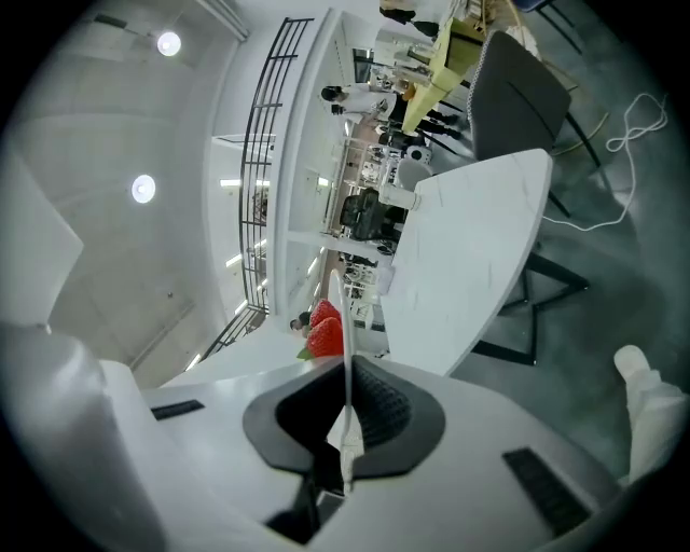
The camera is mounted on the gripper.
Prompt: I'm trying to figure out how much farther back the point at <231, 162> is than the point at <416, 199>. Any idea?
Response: ~3.41 m.

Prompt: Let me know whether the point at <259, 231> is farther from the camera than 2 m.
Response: Yes.

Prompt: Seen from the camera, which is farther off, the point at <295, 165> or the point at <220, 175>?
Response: The point at <220, 175>.

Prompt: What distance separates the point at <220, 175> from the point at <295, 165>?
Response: ~3.48 m.

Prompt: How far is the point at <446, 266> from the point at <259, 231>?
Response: ~4.18 m.

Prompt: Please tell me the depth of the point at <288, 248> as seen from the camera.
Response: ~3.64 m.

